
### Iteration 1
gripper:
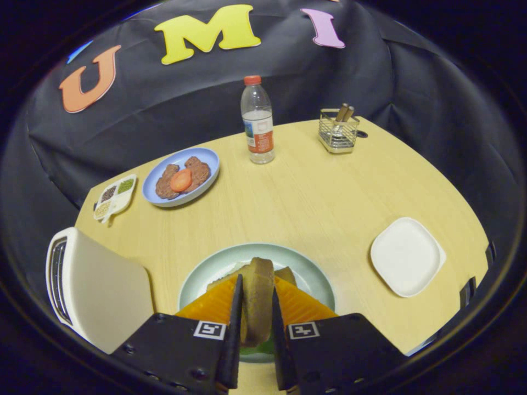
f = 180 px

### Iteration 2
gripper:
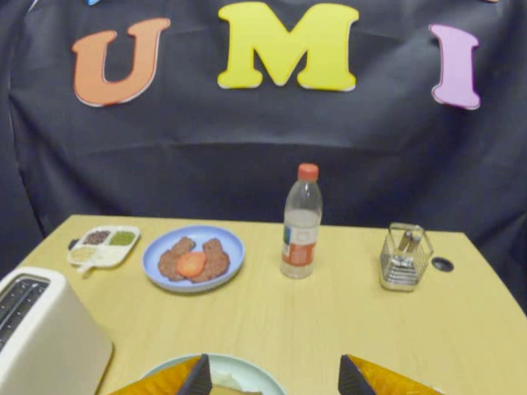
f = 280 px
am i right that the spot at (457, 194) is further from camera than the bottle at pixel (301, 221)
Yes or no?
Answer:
yes
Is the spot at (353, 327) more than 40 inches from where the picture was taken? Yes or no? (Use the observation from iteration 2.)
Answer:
no
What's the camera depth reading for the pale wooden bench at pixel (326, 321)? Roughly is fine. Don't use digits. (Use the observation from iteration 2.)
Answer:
sixteen inches
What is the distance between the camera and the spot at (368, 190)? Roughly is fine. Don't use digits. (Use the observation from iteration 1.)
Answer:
thirteen inches
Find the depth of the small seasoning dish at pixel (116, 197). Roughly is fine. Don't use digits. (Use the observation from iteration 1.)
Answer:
fifteen inches
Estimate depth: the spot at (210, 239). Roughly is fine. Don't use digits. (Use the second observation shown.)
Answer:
twenty-four inches
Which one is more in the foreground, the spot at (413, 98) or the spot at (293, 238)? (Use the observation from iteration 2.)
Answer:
the spot at (293, 238)
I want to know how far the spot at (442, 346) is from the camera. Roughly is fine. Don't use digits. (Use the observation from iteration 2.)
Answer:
thirteen inches
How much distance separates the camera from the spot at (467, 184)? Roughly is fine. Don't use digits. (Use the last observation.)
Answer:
twenty-nine inches
